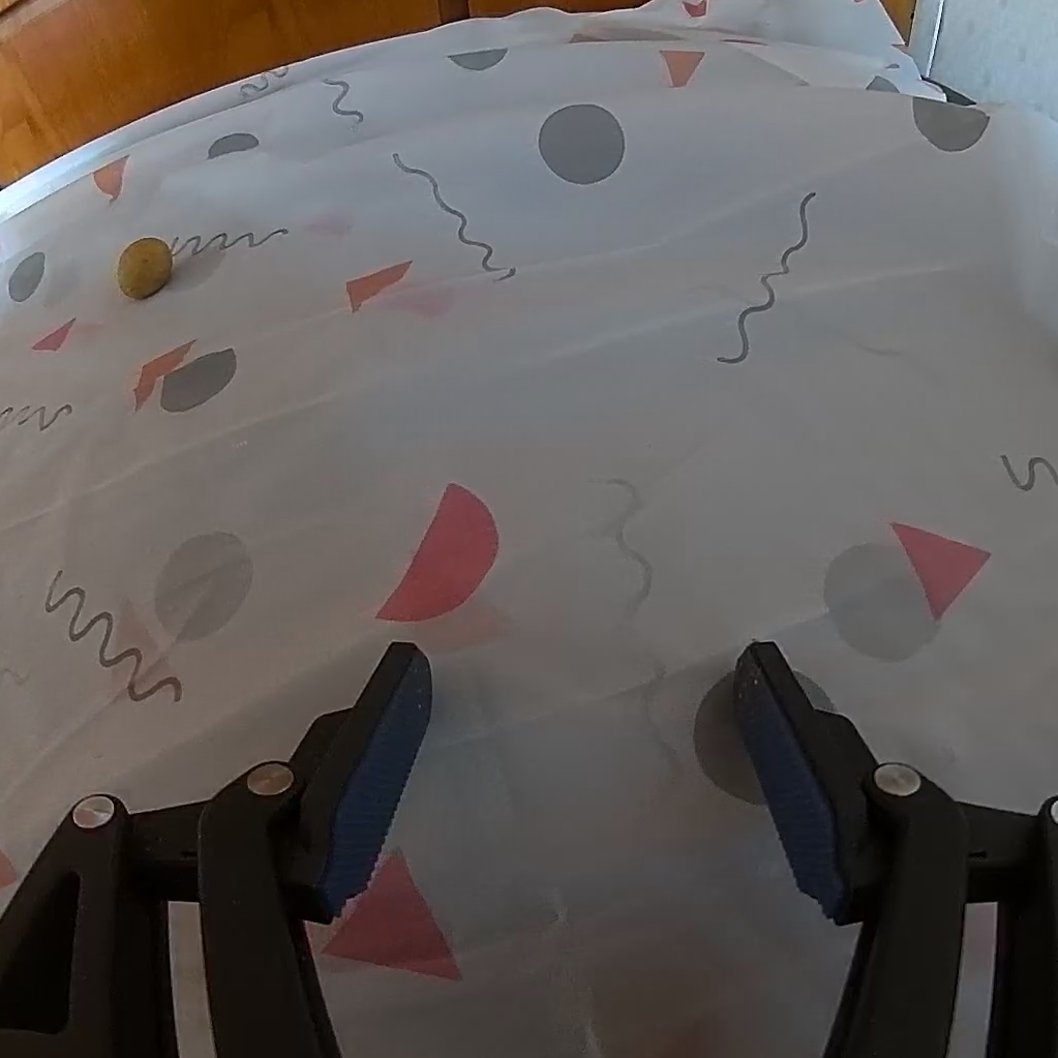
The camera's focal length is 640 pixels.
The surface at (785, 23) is 1.7 in above the table.
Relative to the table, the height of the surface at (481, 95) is 0.9 in.
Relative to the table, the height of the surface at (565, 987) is 0.0 in.
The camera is 4.8 in above the table.
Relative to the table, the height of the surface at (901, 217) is 0.8 in.
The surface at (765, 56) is 1.3 in above the table.
